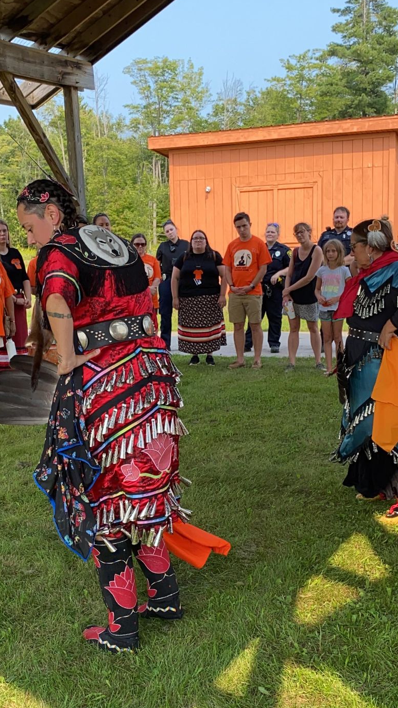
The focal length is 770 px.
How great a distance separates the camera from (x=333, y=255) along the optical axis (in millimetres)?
8707

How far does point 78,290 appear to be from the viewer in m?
2.97

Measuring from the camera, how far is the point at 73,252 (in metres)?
2.99

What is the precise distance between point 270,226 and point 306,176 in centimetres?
735

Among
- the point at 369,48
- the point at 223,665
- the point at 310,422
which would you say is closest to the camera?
the point at 223,665

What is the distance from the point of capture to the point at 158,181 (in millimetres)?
45375

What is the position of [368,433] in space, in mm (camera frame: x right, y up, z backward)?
(1043, -491, -4710)

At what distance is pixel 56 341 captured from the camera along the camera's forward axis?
2982 millimetres

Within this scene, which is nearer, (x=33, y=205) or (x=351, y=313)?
(x=33, y=205)

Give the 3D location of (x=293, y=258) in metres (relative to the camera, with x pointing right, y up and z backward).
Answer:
(1.15, 1.16, -9.53)

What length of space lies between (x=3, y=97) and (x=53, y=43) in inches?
32.4

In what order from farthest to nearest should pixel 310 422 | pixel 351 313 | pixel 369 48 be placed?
pixel 369 48, pixel 310 422, pixel 351 313

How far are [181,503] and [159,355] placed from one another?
2154 millimetres

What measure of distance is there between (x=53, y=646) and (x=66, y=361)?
50.1 inches

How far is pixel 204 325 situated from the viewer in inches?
402

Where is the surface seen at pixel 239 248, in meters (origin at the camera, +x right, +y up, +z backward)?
(0.53, 1.35, -10.08)

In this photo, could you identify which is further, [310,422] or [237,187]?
[237,187]

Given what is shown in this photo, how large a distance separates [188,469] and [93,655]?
2.74m

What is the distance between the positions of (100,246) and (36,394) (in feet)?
3.63

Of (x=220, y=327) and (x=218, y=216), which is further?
(x=218, y=216)

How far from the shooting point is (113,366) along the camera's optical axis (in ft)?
10.0

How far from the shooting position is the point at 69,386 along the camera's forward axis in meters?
3.10

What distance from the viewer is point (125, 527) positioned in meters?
3.12
